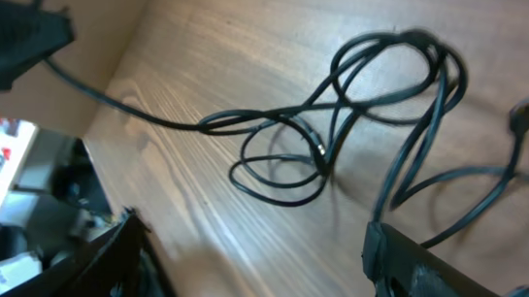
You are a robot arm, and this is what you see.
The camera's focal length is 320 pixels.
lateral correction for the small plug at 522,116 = Right
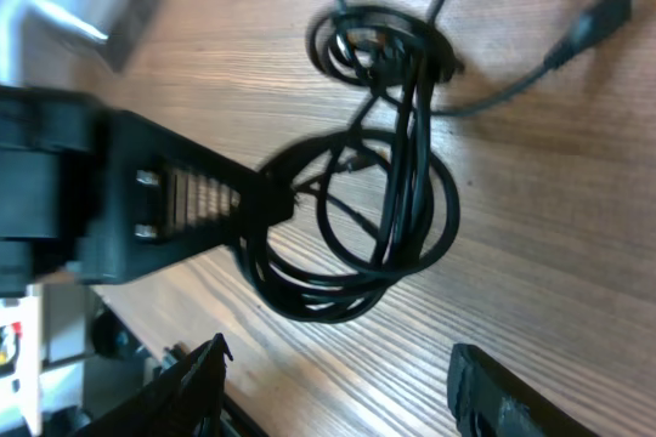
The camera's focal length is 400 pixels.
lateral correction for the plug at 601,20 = Right
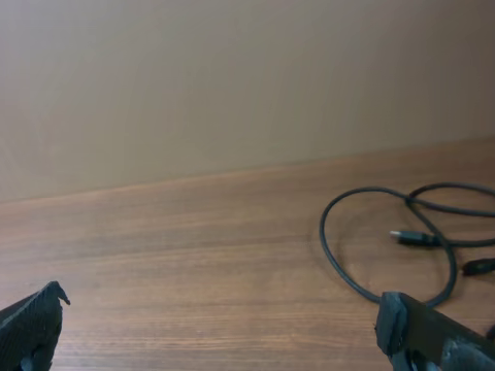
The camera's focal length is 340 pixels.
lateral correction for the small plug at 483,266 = Right
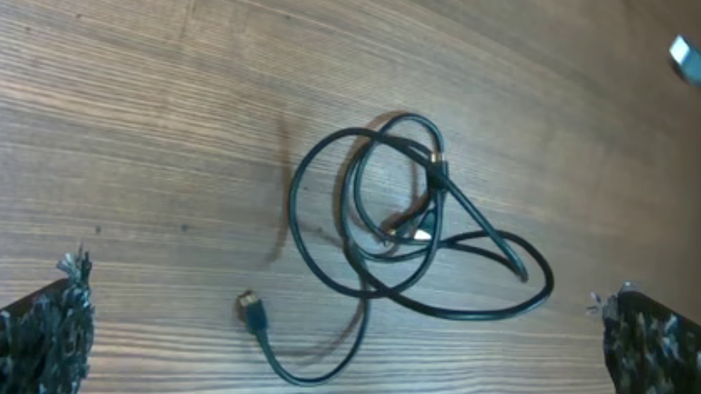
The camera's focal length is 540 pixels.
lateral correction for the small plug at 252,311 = Left
